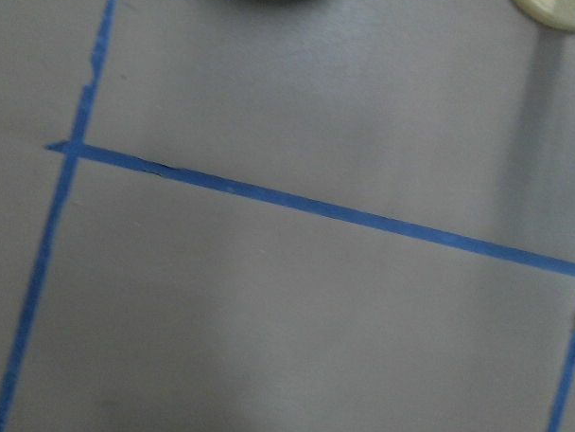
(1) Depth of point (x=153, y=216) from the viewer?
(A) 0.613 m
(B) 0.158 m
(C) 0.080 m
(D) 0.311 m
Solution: D
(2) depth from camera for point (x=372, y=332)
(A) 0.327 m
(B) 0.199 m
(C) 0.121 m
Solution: A
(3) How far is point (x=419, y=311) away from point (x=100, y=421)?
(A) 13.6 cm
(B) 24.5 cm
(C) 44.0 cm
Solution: B
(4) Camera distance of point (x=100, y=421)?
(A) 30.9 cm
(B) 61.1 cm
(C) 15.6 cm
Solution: A
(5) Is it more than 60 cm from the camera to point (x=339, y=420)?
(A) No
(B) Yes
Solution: A
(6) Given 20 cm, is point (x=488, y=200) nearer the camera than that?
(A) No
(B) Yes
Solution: A
